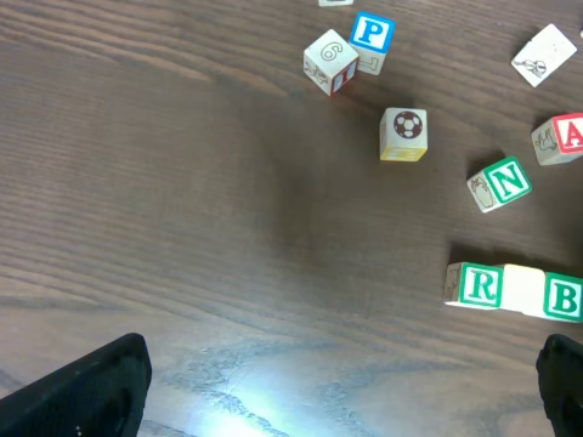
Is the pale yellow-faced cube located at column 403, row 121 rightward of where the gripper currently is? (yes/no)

Yes

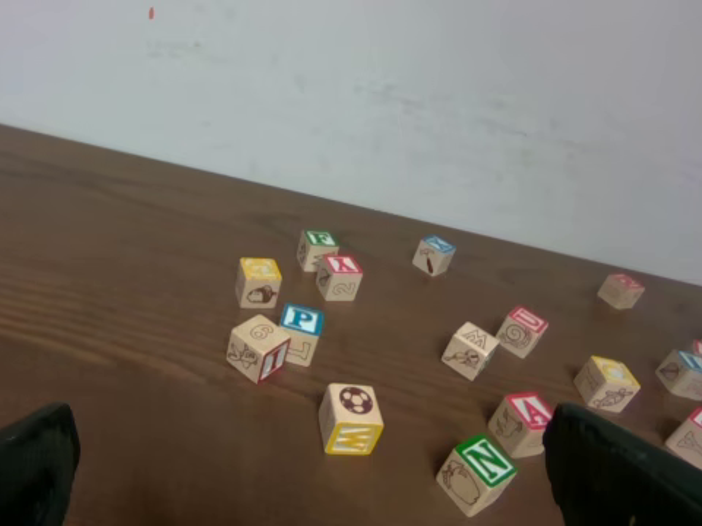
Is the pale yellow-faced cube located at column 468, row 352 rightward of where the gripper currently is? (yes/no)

Yes

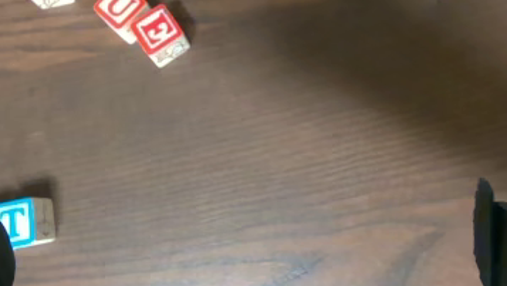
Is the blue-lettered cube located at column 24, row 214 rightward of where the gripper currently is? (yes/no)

No

